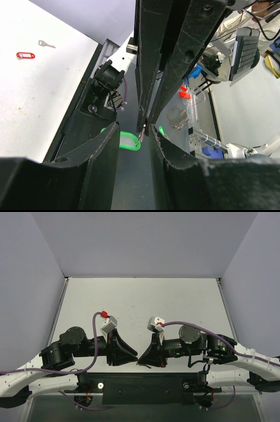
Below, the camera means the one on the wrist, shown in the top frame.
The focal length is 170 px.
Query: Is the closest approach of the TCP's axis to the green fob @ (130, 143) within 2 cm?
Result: No.
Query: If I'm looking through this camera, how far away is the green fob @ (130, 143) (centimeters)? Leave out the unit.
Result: 17.5
